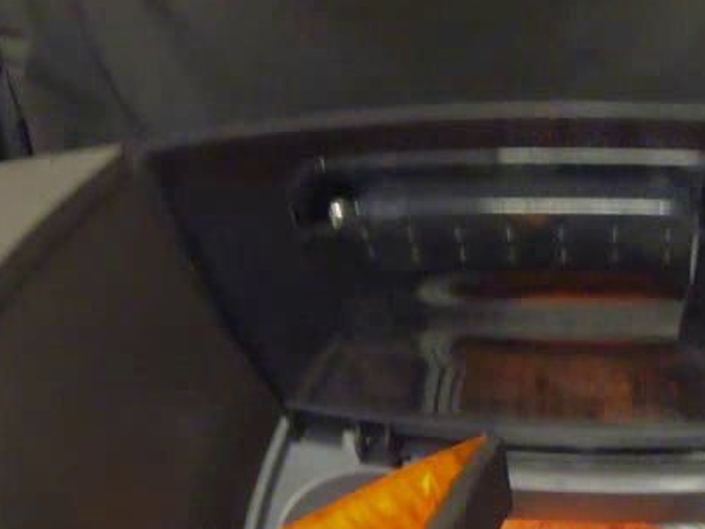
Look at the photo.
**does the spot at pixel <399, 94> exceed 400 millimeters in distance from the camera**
yep

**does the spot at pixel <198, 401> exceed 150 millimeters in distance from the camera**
yep

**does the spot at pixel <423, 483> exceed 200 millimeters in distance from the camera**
nope

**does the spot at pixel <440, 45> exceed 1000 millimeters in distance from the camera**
nope

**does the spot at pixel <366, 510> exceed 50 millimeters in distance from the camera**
yep

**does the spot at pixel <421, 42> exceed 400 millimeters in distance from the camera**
yep

